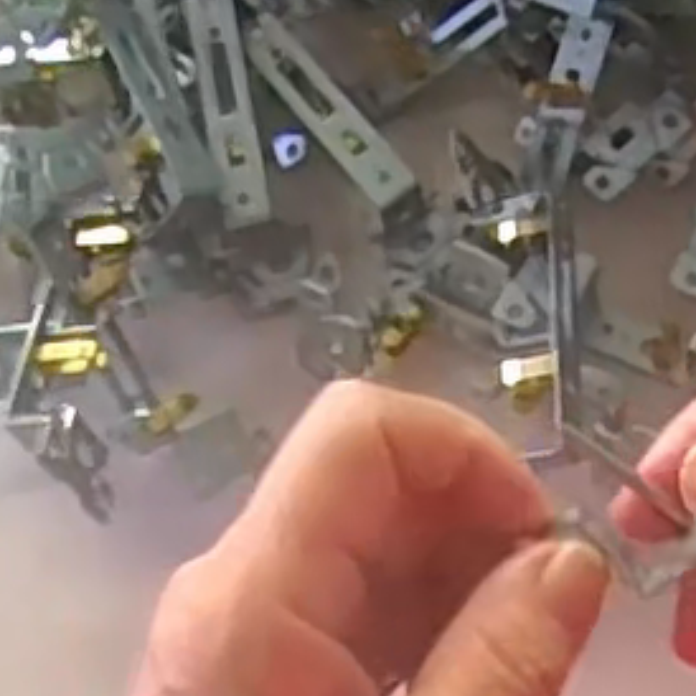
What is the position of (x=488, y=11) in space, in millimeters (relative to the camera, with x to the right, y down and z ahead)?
(40, -96, 426)

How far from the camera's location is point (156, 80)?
0.423 m

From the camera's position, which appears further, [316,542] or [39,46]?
[39,46]

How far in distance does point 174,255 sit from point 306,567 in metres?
0.154

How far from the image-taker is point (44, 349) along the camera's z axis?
1.337ft

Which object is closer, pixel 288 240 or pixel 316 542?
pixel 316 542

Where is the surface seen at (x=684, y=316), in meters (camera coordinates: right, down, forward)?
(0.090, -0.008, 0.400)

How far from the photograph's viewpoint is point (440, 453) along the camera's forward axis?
0.293 meters

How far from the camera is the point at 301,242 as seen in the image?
1.396ft

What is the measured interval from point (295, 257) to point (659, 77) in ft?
0.371

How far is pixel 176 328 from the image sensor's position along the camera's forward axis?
0.432 meters

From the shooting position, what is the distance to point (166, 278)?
413mm

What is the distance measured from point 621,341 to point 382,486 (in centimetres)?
13.8

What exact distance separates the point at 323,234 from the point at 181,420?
0.066m

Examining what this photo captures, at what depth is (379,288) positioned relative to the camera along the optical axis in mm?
419

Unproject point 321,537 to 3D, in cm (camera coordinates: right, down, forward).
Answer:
(-0.5, 3.5, 28.6)

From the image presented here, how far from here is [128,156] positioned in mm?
422

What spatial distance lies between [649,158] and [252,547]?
0.583ft

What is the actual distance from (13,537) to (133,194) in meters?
0.097

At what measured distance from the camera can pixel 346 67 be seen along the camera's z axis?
45.3cm
